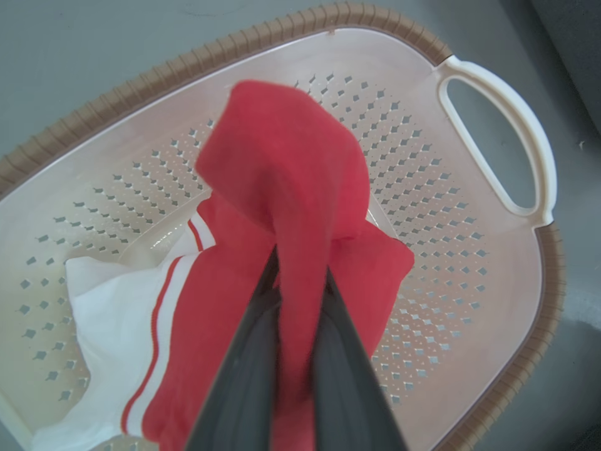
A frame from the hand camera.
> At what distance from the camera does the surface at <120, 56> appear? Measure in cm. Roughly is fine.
29
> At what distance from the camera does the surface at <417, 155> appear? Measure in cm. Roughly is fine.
25
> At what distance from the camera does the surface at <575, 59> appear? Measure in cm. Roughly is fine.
35
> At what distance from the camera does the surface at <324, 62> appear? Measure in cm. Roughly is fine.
20
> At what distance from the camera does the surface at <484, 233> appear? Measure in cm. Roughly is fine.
23
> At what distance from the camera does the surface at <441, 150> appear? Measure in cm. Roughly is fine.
23
